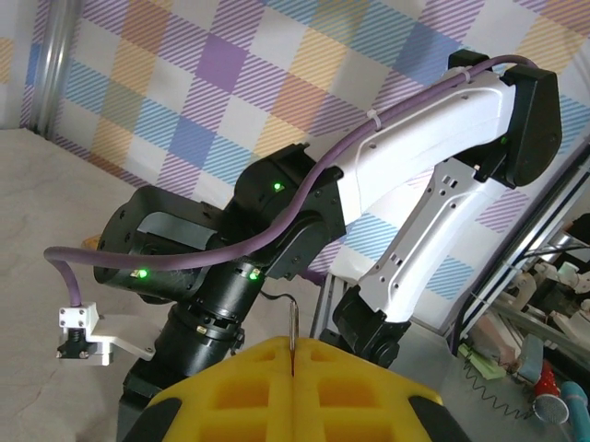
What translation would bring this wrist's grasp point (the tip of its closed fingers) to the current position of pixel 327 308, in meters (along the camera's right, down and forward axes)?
(0.070, 0.128, 0.588)

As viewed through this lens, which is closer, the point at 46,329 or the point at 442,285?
the point at 46,329

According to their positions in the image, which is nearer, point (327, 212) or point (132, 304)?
point (327, 212)

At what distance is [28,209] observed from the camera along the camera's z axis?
54.1cm

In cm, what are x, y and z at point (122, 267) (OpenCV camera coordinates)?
(-9.2, 2.5, 19.8)

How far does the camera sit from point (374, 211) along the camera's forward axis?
0.758 m

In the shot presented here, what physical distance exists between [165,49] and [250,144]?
258 millimetres

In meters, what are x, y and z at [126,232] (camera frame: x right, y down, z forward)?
(-0.104, 0.007, 0.231)

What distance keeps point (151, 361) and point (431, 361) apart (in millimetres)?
576

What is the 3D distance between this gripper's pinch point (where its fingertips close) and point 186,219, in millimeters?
160

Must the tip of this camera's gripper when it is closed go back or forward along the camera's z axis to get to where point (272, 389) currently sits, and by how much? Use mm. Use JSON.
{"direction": "back", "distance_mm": 24}

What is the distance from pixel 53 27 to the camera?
72.6 centimetres

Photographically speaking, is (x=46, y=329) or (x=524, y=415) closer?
(x=46, y=329)

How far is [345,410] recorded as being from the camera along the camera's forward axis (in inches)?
2.41

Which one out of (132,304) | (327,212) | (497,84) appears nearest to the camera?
(327,212)

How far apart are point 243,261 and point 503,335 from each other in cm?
96.7

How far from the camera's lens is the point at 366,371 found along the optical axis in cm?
7.3

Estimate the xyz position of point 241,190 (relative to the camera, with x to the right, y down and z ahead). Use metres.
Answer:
(-0.038, -0.026, 0.289)

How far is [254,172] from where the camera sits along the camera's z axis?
0.287 m

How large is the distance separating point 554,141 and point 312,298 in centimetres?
46.8

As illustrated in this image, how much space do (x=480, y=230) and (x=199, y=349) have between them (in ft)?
2.130

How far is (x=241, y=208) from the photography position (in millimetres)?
289

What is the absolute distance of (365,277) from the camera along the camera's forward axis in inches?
18.05

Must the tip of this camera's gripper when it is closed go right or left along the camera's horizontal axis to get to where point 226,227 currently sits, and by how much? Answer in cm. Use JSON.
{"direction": "left", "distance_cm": 4.6}

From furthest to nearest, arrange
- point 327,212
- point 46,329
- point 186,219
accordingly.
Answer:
point 46,329 > point 327,212 > point 186,219

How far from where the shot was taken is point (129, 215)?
0.237m

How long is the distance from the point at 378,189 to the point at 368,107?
46.5cm
